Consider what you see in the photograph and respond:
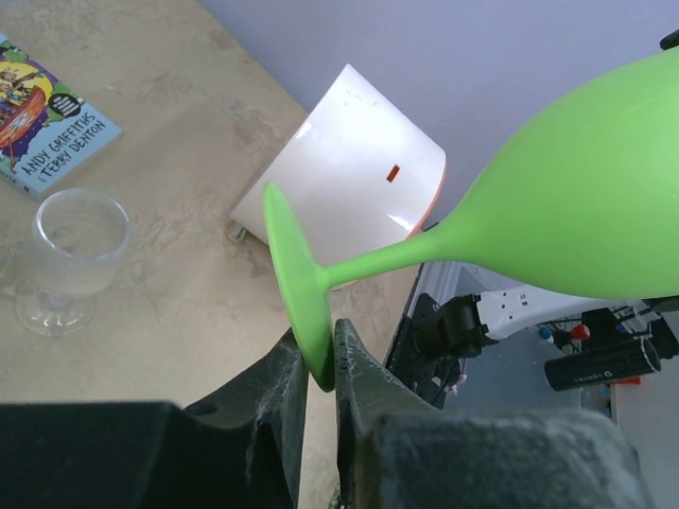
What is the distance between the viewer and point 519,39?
630 mm

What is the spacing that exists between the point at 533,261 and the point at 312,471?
1.497 ft

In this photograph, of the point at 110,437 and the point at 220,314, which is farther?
the point at 220,314

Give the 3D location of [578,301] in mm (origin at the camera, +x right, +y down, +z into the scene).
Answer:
(298, 55, 521)

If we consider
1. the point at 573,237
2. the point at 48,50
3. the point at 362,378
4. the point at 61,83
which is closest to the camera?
the point at 362,378

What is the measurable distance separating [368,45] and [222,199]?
37.9 cm

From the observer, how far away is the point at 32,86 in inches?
18.41

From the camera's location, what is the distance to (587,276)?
0.121 meters

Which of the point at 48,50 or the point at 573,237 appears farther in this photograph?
the point at 48,50

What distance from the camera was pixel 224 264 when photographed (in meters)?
0.554

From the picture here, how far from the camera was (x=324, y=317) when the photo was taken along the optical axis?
0.438 feet

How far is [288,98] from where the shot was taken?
0.782 metres

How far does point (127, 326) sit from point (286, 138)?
16.77 inches

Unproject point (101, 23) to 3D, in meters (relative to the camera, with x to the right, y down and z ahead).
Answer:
(-0.351, -0.337, 0.587)

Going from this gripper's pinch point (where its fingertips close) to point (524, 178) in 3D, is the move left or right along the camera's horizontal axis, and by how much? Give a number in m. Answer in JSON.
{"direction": "right", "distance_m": 0.061}

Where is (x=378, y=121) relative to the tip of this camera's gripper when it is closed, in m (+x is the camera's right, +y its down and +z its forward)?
(0.045, -0.176, 0.307)

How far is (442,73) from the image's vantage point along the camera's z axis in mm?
701

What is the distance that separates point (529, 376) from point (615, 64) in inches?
24.34

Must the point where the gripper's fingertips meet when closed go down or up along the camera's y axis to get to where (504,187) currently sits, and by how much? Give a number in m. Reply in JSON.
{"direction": "up", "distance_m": 0.046}

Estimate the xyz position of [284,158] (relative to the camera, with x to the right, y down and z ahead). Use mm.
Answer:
(-62, -102, 423)

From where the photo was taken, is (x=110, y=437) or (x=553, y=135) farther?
(x=553, y=135)

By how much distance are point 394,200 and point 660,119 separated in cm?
35.1

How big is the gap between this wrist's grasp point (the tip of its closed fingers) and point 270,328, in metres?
0.426

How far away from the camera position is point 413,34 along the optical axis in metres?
0.678

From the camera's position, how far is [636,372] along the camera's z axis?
2.650 feet

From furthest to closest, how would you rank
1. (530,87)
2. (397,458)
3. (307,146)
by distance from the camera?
(530,87), (307,146), (397,458)

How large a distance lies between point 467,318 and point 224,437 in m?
0.599
